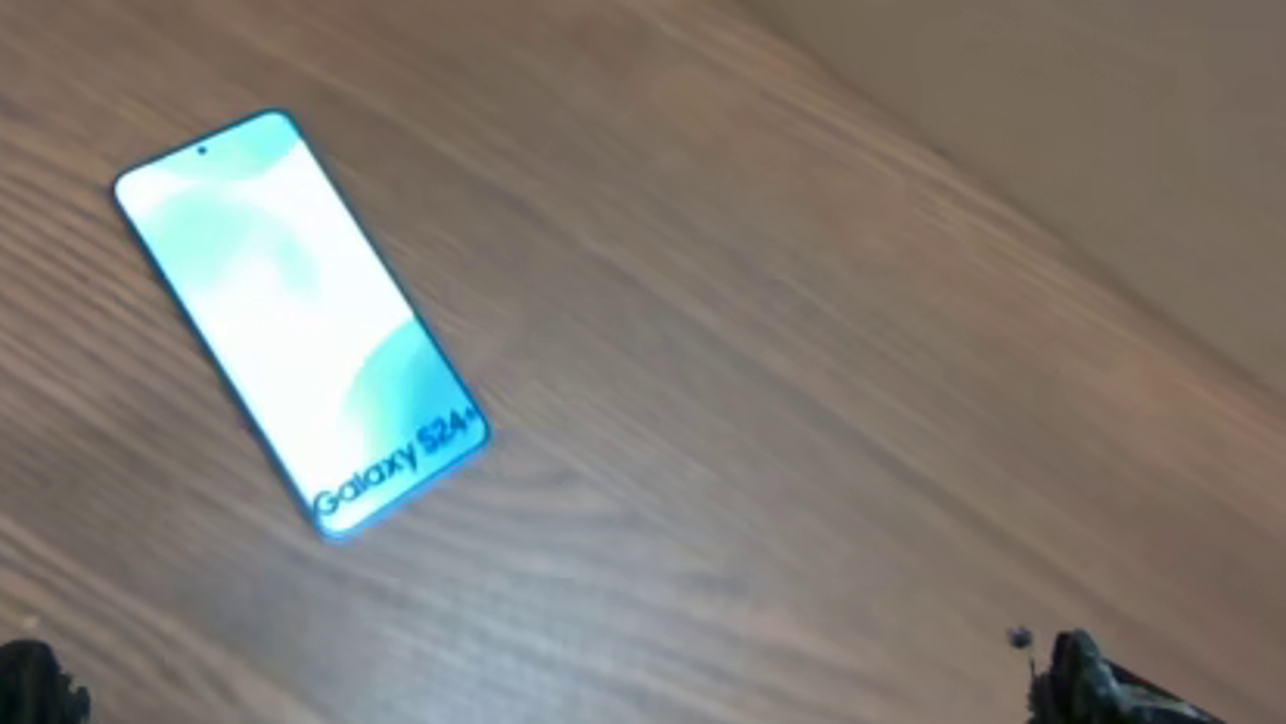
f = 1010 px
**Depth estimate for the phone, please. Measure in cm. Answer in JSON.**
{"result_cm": 37.8}

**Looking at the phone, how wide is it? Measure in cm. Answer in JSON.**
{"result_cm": 7.3}

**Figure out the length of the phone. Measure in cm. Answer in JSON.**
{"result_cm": 15.8}

